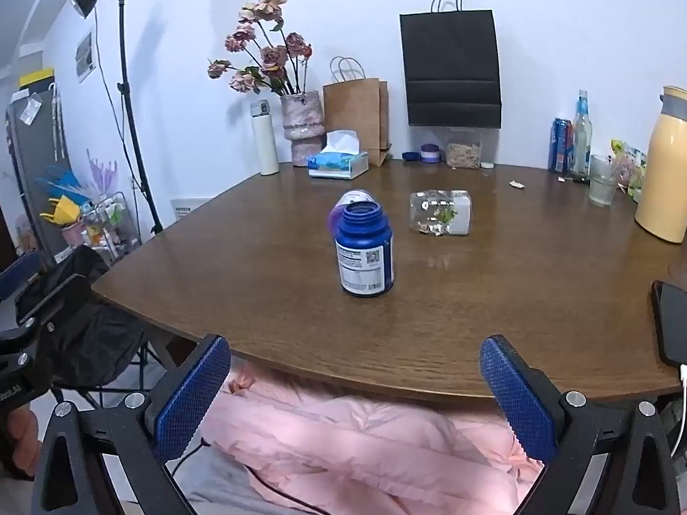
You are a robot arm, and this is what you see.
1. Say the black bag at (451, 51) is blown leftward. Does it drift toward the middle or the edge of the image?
the middle
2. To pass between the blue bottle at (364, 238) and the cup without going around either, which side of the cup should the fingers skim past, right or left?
left
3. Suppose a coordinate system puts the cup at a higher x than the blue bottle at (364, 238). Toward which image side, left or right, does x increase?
right
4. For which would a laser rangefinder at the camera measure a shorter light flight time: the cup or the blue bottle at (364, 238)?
the blue bottle
